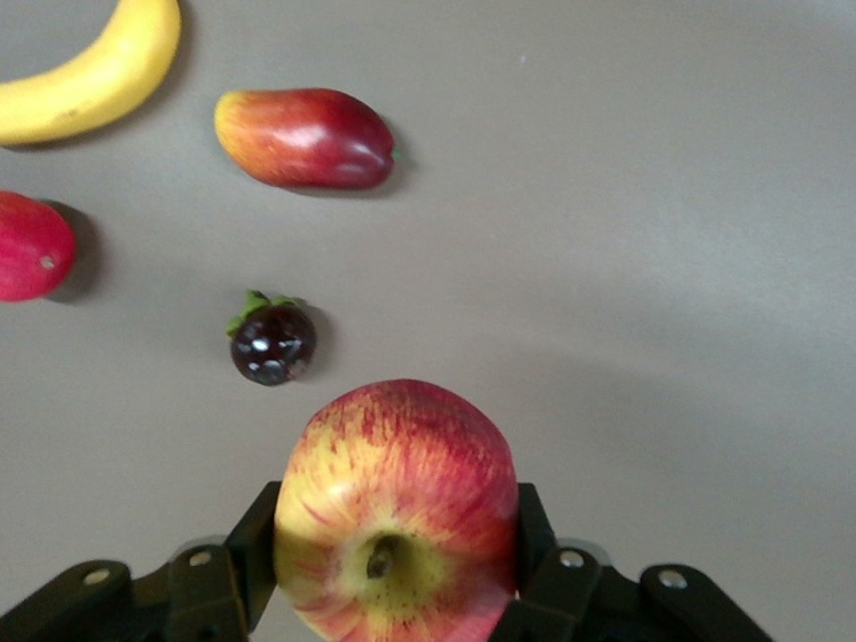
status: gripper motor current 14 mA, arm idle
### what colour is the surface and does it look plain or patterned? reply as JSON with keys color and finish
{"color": "gray", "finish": "plain"}

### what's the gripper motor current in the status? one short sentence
The gripper motor current is 14 mA.

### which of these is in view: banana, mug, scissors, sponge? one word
Banana

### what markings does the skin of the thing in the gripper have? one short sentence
It has red streaks and blotches over a yellow base.

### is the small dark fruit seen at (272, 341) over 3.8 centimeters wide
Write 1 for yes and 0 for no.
1

